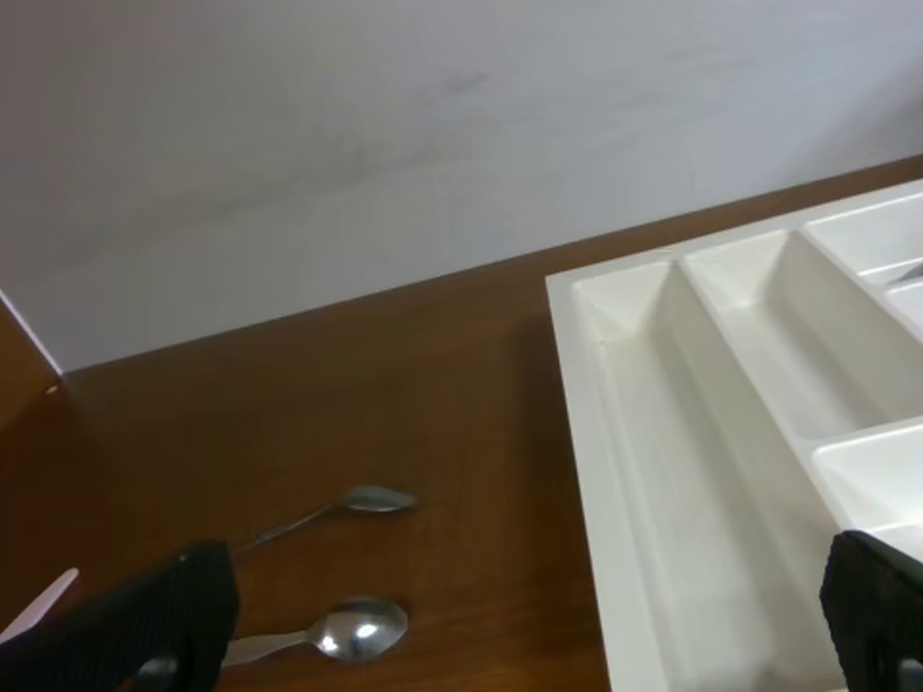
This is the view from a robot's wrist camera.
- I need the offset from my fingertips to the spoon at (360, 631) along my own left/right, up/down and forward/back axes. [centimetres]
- 7.9 cm left, 16.9 cm down, 12.7 cm forward
